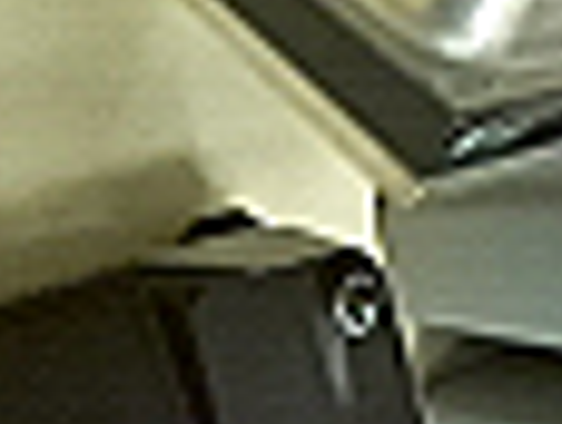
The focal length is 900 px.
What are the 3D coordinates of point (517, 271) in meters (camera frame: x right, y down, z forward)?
(0.288, 0.072, 1.103)

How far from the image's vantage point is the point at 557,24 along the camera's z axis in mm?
363

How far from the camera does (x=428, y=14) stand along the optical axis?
34.2cm

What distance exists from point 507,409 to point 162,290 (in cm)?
61.9

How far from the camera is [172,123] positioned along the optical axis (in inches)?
41.07

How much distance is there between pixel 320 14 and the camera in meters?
0.36

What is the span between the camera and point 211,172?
1076 millimetres

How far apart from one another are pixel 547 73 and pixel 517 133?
0.03 m

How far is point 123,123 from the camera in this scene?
1.00 m

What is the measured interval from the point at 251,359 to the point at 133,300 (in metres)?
0.11

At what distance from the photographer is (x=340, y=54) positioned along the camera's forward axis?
0.35 metres

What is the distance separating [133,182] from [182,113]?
10.7 centimetres

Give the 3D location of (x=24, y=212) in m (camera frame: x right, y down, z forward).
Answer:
(-0.267, 0.000, 0.925)

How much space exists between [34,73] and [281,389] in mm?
430

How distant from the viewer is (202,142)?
3.503 feet

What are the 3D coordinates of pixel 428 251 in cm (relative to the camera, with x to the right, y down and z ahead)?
(19.8, 5.2, 120.8)

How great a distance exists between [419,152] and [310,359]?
1.595ft

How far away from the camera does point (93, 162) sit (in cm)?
97.6
